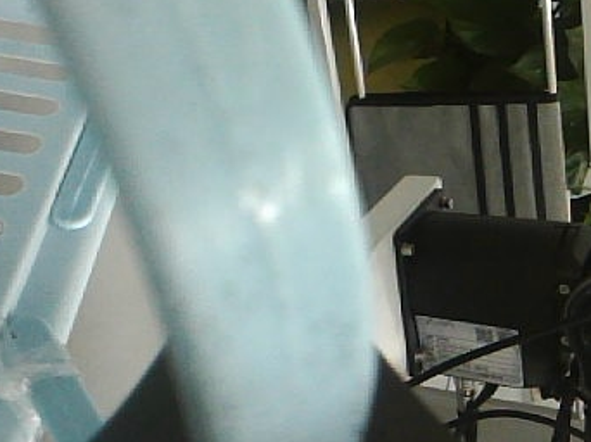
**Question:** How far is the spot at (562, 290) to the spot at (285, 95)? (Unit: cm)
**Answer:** ~44 centimeters

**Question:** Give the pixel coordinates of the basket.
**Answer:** (177, 99)

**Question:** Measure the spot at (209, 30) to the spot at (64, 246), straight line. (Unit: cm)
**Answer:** Looks like 21 centimeters.

